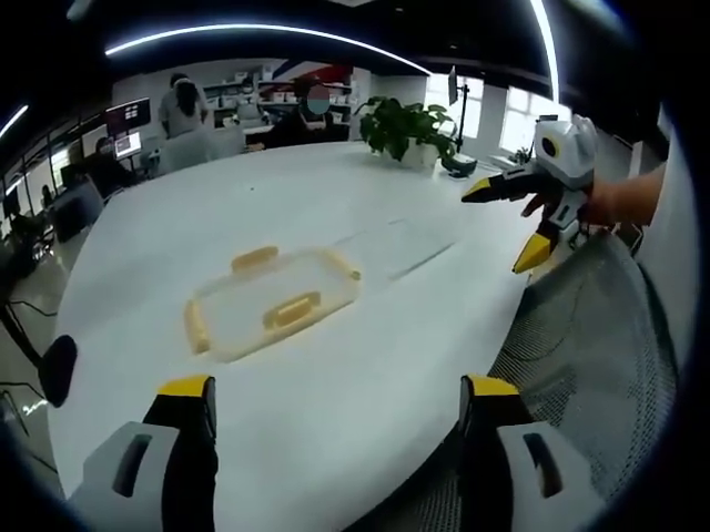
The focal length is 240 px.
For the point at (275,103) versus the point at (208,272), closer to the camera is the point at (208,272).
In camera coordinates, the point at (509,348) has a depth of 21.2 centimeters.
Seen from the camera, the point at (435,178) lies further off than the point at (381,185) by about 14.8 centimeters.
